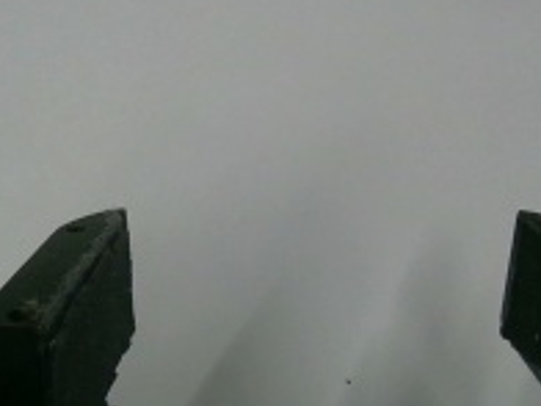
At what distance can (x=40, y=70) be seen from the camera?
18.7 centimetres

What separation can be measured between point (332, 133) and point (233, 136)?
0.028 meters

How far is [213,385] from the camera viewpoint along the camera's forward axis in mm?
130

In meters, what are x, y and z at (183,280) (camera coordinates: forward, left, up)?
(0.145, 0.021, -0.019)

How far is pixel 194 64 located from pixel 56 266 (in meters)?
0.120

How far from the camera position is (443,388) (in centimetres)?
12.9

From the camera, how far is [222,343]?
0.443ft

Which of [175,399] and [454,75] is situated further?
[454,75]

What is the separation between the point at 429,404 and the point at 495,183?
0.065m

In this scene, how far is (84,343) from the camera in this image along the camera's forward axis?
0.078m

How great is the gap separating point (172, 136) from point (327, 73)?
5.2 centimetres

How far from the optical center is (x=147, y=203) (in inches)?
6.20

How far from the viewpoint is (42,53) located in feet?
0.629

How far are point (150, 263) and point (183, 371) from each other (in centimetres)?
2.9

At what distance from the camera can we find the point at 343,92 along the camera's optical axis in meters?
0.181

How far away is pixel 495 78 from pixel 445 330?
0.287ft

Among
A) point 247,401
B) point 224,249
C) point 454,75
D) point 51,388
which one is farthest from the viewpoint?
point 454,75

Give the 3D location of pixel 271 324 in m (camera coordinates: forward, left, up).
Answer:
(0.138, 0.000, -0.028)

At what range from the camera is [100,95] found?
0.181 meters

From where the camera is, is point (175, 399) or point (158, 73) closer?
point (175, 399)

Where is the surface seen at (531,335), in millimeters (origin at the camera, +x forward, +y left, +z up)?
(89, -39, -20)

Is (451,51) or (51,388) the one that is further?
(451,51)

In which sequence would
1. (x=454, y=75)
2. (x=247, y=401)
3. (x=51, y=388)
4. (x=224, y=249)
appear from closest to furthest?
1. (x=51, y=388)
2. (x=247, y=401)
3. (x=224, y=249)
4. (x=454, y=75)
